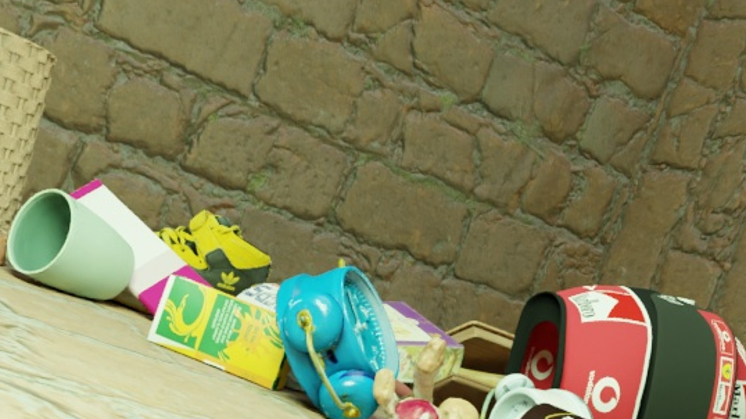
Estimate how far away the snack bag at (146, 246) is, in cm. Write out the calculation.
Edges: (94, 179), (205, 285)
Physical size ≈ 15.4 cm
Apparent size = √((205 - 94)² + (285 - 179)²) = 153 px
Focal length ≈ 1270 px
Depth = focal length × physical size / apparent size = 1270 × 15.4 / 153 = 127.8 cm
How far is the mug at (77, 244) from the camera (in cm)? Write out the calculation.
Edges: (12, 220), (132, 273)
Physical size ≈ 12.6 cm
Apparent size = √((132 - 12)² + (273 - 220)²) = 131 px
Depth = focal length × physical size / apparent size = 1270 × 12.6 / 131 = 122.2 cm
